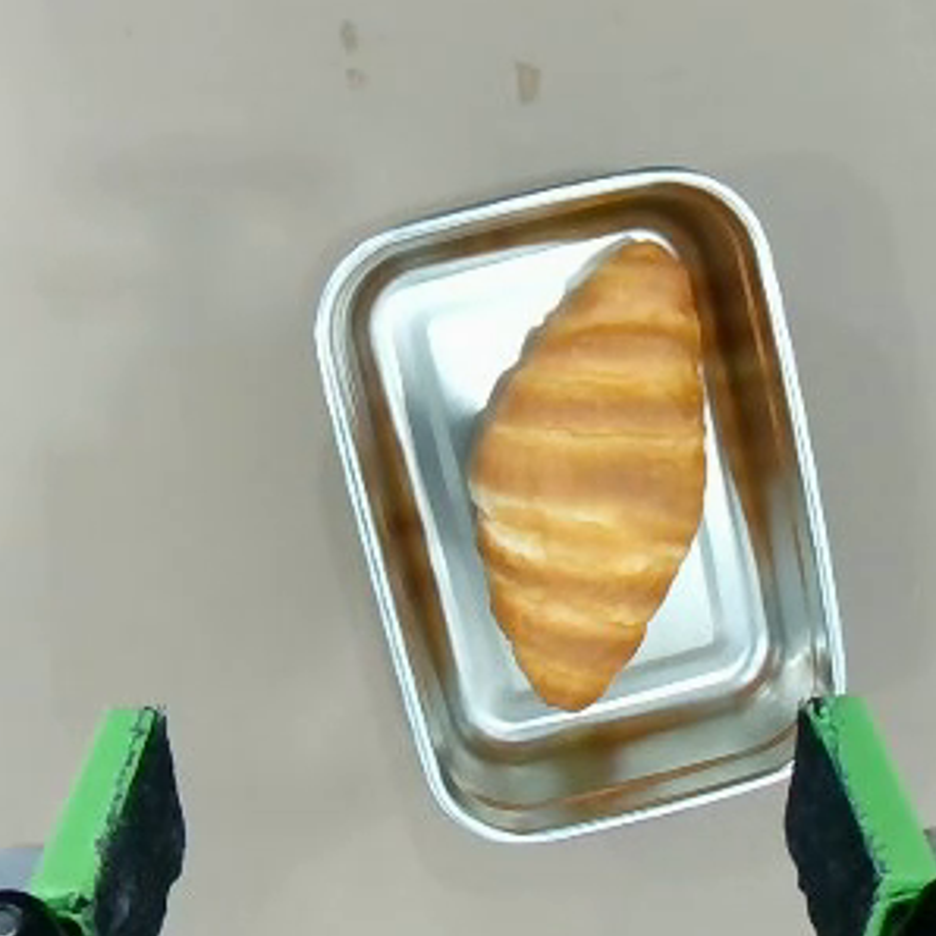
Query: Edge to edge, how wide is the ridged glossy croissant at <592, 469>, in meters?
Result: 0.070
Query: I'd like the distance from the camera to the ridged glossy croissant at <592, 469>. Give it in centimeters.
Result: 32.0
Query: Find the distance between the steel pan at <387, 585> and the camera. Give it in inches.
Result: 13.5
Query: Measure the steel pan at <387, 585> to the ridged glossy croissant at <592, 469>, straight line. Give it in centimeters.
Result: 7.3
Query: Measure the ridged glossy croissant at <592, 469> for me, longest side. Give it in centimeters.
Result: 13.5
